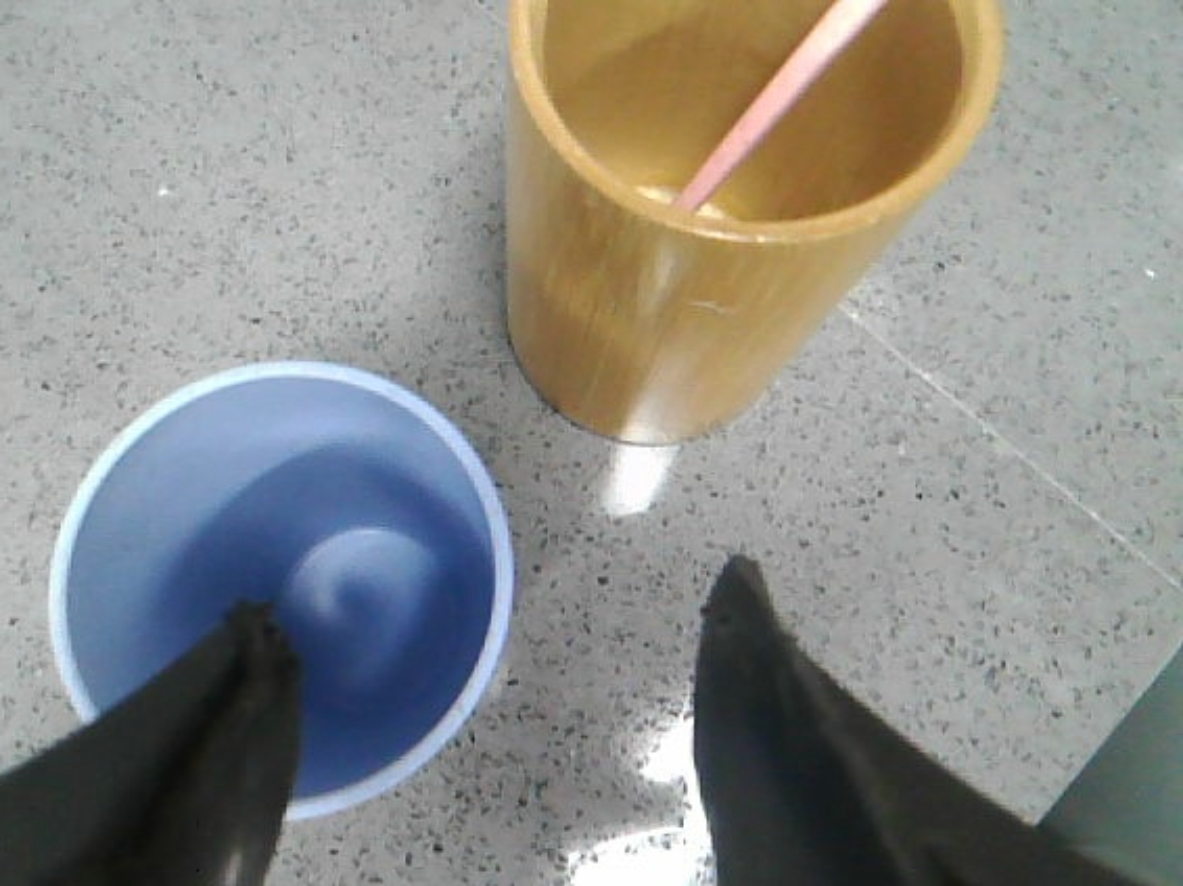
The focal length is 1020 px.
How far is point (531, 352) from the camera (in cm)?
26.1
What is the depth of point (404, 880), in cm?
25.8
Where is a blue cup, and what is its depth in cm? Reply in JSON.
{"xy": [308, 490], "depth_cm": 23.8}
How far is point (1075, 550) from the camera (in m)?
0.28
